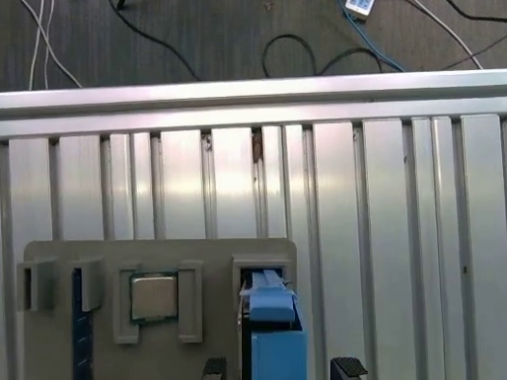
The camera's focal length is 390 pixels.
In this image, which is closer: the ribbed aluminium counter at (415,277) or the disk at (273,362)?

The disk

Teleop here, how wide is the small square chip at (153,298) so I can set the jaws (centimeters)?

Approximately 3.2 centimeters

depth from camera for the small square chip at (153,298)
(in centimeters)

Approximately 28.6 centimeters

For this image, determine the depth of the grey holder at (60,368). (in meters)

Approximately 0.292 meters

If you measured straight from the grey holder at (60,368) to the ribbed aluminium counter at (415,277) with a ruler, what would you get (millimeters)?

Approximately 282 millimeters

